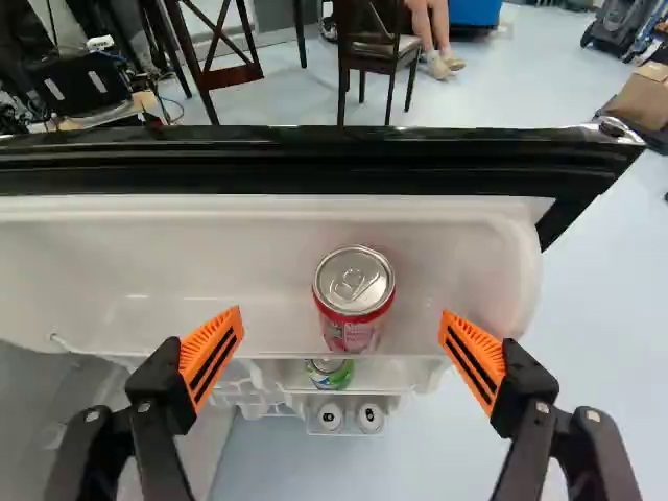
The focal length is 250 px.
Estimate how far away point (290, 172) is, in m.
0.14
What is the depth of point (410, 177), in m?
0.14
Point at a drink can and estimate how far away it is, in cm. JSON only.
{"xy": [353, 282], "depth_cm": 16.1}
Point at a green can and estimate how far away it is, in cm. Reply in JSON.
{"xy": [328, 375], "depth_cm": 30.1}
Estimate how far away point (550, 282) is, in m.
1.00
